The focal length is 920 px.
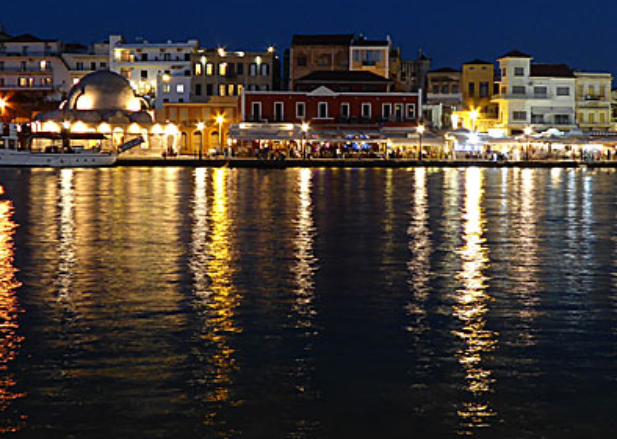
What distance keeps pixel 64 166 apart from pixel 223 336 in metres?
66.8

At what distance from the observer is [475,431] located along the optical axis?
26.3 ft

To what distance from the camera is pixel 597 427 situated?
320 inches

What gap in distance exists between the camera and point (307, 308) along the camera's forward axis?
539 inches

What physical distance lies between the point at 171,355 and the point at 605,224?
1921 centimetres

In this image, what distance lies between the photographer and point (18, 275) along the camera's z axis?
54.9 feet

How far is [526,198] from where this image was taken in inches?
1524

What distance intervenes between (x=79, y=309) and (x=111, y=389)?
14.5ft

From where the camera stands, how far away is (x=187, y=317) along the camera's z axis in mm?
12920

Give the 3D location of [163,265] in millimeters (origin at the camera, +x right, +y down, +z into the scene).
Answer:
(-2831, 897, 17983)

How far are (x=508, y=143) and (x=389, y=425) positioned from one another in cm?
7205

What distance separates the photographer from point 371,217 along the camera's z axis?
95.1ft

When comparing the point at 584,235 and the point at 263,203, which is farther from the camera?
the point at 263,203

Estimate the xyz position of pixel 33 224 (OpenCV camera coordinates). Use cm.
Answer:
(-788, 15, 2635)

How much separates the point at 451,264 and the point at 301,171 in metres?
47.8

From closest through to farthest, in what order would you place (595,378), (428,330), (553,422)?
(553,422) → (595,378) → (428,330)

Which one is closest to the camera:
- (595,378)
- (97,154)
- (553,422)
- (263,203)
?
(553,422)

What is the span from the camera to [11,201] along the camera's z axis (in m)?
36.3

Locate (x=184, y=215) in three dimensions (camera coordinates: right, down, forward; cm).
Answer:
(-398, -13, 2932)

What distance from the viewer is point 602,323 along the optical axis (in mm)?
12665

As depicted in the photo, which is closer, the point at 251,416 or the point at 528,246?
the point at 251,416

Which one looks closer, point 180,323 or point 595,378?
point 595,378

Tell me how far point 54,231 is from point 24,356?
14416 mm
